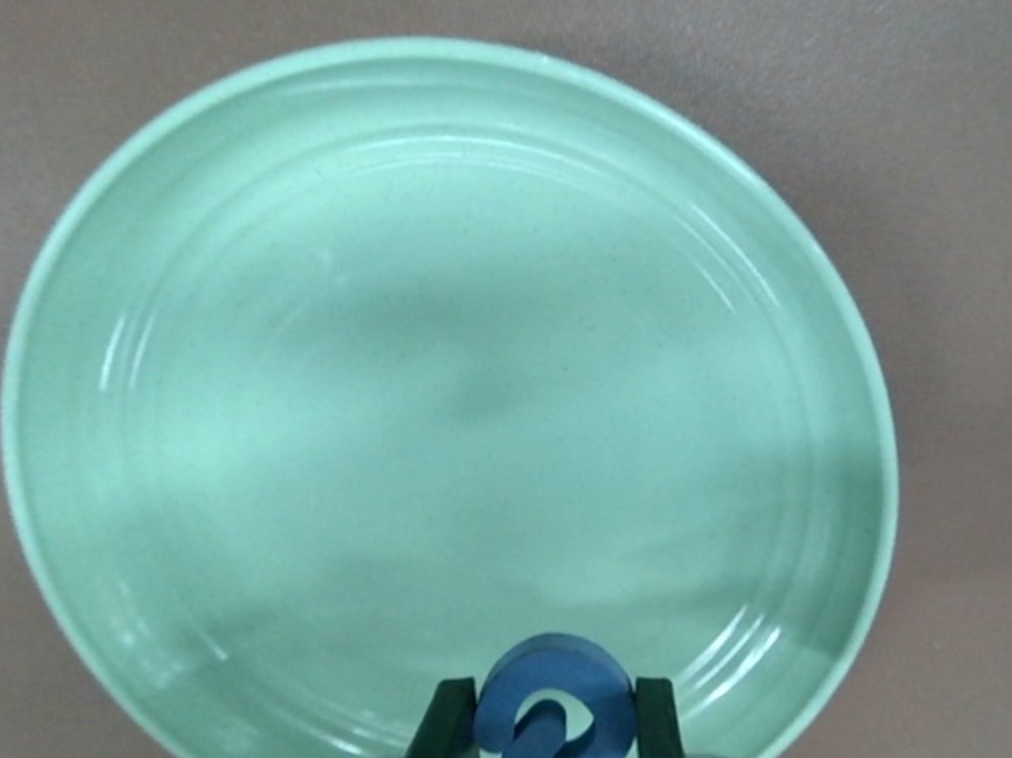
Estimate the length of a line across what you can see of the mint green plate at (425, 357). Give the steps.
True span ~ 18.9 cm
Edges: (4, 460), (878, 371)
Span in the image = sqrt((878 - 4)**2 + (460 - 371)**2) = 879 px
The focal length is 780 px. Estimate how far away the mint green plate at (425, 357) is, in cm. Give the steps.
Depth = focal length * true span / span in the image = 780 * 18.9 / 879 = 16.8 cm
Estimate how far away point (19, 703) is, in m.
0.224
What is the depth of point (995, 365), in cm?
18.1
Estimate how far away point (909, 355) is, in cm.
18.1
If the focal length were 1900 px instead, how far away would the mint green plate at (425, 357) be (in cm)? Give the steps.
Depth = focal length * true span / span in the image = 1900 * 18.9 / 879 = 40.9 cm
